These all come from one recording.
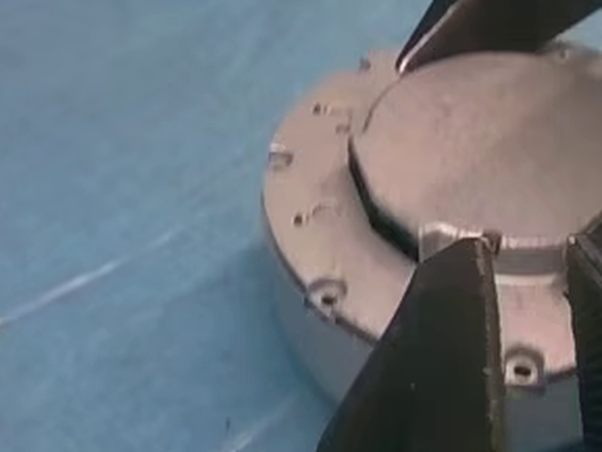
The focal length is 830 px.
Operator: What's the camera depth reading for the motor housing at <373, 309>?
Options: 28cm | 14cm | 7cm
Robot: 14cm
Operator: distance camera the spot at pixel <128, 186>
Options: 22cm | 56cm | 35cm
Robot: 22cm
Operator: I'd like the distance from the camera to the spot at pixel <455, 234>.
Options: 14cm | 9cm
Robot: 14cm
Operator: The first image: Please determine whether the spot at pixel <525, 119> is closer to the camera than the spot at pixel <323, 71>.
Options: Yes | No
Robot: Yes
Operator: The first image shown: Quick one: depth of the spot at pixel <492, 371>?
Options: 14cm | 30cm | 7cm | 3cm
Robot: 7cm
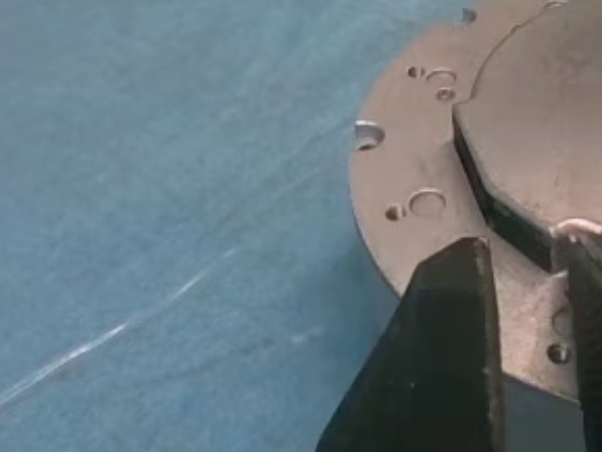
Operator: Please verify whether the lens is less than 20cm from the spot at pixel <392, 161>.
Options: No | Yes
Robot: Yes
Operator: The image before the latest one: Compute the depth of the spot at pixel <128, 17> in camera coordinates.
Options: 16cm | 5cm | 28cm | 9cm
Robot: 28cm
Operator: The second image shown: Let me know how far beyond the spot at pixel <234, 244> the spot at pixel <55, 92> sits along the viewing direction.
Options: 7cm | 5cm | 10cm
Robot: 5cm
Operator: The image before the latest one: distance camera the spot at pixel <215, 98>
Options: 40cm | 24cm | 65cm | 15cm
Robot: 24cm
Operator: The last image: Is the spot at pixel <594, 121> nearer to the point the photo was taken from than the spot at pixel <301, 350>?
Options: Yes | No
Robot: Yes
